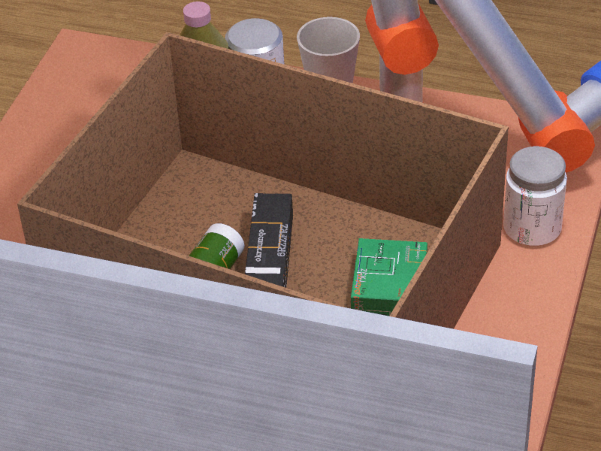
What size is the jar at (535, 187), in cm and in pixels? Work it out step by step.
Actual size: about 10.8 cm
Edge pixels: (531, 245), (539, 147)
Size in the image = sqrt((539 - 531)^2 + (245 - 147)^2) = 98 px
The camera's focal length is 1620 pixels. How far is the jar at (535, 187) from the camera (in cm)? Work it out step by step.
Distance = focal length * actual size / size in the image = 1620 * 10.8 / 98 = 178.5 cm
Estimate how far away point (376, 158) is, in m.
1.754
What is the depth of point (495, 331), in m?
1.674
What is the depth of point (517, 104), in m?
1.748
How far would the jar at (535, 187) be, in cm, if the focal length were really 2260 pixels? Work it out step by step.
Distance = focal length * actual size / size in the image = 2260 * 10.8 / 98 = 249.1 cm
